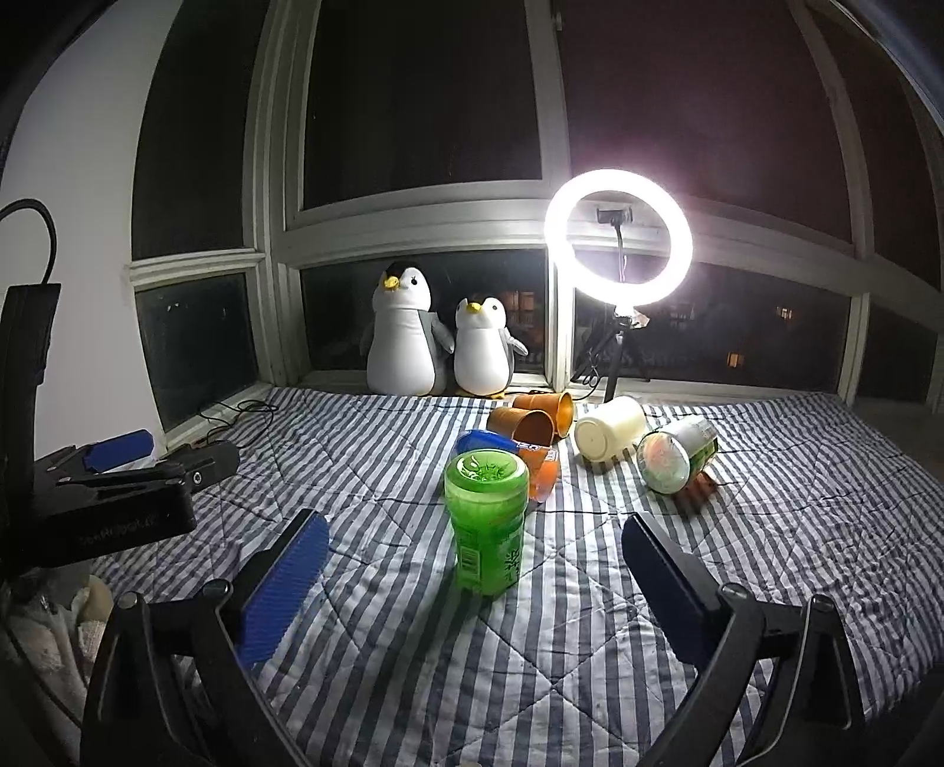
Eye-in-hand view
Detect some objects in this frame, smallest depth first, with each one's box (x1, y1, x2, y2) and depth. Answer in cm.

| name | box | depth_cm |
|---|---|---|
| green plastic bottle | [444, 450, 529, 595] | 26.4 |
| clear plastic container | [637, 415, 718, 494] | 40.4 |
| clear plastic container | [453, 430, 560, 503] | 40.7 |
| blue plastic lid | [453, 430, 519, 455] | 45.8 |
| orange cup | [486, 407, 555, 447] | 52.6 |
| white ring light | [544, 169, 693, 307] | 54.1 |
| orange cup | [513, 392, 574, 438] | 58.1 |
| penguin plush toy | [361, 262, 454, 396] | 74.4 |
| penguin plush toy | [454, 297, 528, 398] | 75.4 |

